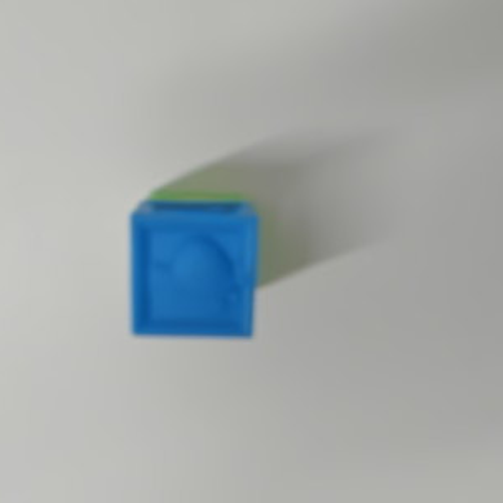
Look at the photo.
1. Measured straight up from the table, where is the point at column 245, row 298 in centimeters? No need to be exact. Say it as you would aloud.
Ten centimetres
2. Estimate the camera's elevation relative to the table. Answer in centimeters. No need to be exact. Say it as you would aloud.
Forty-five centimetres
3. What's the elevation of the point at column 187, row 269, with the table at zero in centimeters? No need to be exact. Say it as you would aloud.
Ten centimetres
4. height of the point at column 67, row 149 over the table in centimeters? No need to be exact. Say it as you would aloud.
Zero centimetres
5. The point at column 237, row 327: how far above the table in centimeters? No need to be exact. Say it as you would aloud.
Ten centimetres
